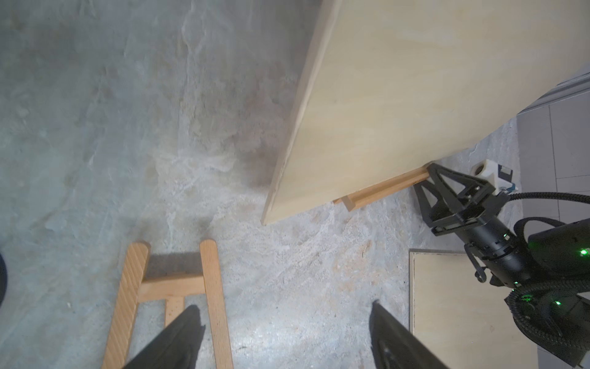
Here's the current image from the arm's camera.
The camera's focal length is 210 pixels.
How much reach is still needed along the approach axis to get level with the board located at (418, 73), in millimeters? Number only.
72
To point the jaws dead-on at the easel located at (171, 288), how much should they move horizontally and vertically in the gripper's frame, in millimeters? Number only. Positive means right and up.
-121, -93
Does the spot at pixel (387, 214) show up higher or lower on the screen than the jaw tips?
higher
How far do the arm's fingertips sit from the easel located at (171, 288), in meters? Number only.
0.18
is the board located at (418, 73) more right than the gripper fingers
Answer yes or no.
yes
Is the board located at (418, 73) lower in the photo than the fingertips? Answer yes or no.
no
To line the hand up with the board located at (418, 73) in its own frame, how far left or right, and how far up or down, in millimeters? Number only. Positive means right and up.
75, 91
